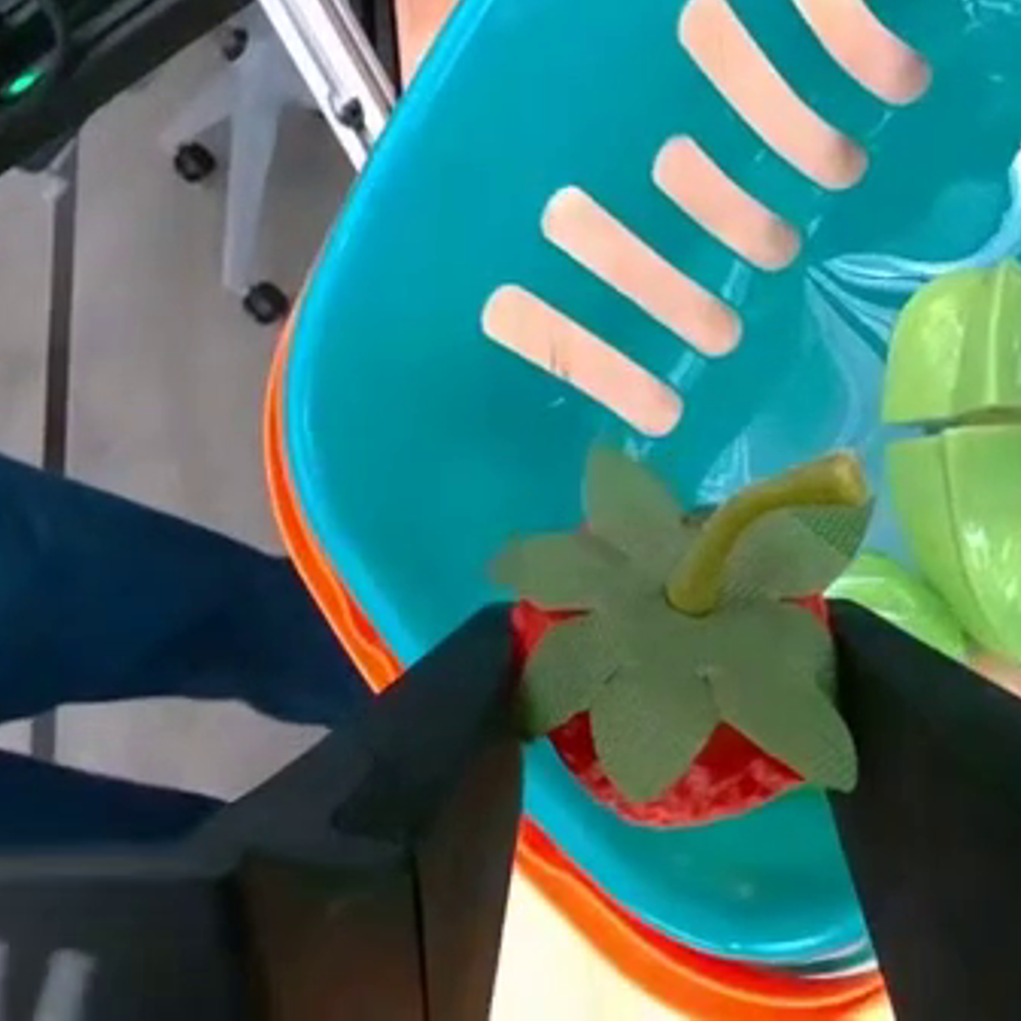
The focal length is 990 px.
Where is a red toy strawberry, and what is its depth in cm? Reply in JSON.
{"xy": [673, 636], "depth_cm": 9.2}
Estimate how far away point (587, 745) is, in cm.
9.3
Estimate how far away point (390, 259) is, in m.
0.201
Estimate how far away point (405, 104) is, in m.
0.190
